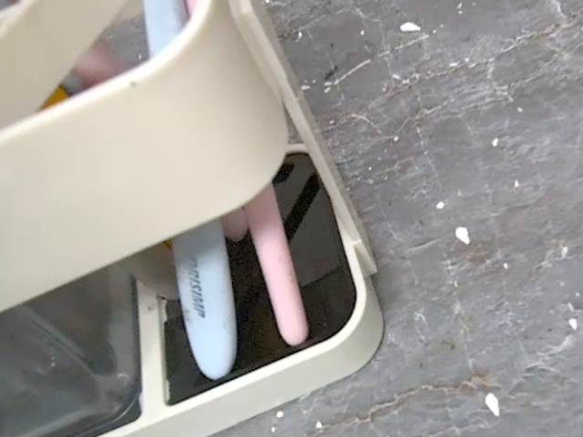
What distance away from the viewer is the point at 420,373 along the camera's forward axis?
0.582 ft

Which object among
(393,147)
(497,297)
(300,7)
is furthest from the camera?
(300,7)

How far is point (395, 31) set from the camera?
0.869 ft

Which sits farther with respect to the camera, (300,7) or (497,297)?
(300,7)

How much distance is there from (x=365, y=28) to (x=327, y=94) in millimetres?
37

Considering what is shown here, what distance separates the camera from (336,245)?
195 millimetres

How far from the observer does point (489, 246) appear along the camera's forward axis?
0.628 ft

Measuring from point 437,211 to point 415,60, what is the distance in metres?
0.07

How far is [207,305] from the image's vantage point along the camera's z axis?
0.472 feet

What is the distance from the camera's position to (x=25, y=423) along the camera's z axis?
208 millimetres

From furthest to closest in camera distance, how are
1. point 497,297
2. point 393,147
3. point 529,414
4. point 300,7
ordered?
point 300,7 > point 393,147 > point 497,297 > point 529,414

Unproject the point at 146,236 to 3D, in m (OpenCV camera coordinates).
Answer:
(-0.027, 0.004, 0.124)

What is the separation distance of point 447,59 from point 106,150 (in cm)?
17.0

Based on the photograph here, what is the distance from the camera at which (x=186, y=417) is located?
186mm

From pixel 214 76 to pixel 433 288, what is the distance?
108mm

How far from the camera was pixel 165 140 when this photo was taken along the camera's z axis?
11.2 cm

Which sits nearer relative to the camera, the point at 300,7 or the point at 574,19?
the point at 574,19

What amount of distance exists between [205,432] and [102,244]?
8.9cm

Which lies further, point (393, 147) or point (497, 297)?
point (393, 147)

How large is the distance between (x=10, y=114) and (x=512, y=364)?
0.14 metres

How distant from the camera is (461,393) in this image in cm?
16.9

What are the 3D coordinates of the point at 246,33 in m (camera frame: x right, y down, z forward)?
(-0.008, -0.032, 0.126)

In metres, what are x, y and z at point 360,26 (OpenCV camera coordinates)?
(0.032, -0.076, 0.275)
